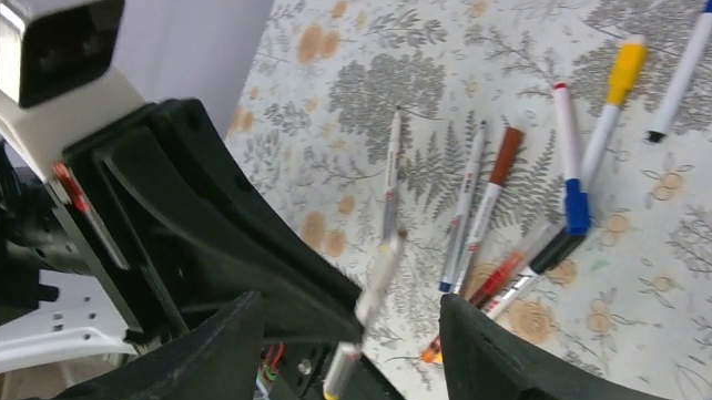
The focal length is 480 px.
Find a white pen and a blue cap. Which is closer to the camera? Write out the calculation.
White pen: at (458, 224), depth ≈ 36.8 cm
Blue cap: at (576, 198), depth ≈ 28.7 cm
Depths: 28.7 < 36.8
Closer: blue cap
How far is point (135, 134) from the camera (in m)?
0.18
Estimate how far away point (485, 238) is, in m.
0.35
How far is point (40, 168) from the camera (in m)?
0.17
